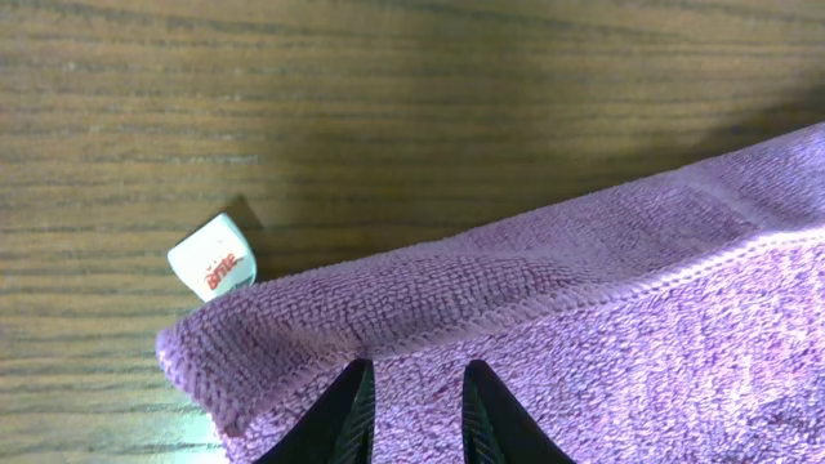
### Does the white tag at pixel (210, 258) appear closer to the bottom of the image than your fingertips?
No.

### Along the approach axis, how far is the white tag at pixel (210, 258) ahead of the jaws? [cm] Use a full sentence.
Along the gripper's pointing direction, the white tag at pixel (210, 258) lies ahead of the fingertips by 2.9 cm.

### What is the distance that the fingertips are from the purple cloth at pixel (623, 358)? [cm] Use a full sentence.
The purple cloth at pixel (623, 358) lies roughly 6.9 cm from the fingertips.

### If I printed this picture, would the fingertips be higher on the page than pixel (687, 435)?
Yes.

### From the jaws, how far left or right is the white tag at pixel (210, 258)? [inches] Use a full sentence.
The lateral offset of the white tag at pixel (210, 258) from the gripper fingertips is 2.2 in to the left.

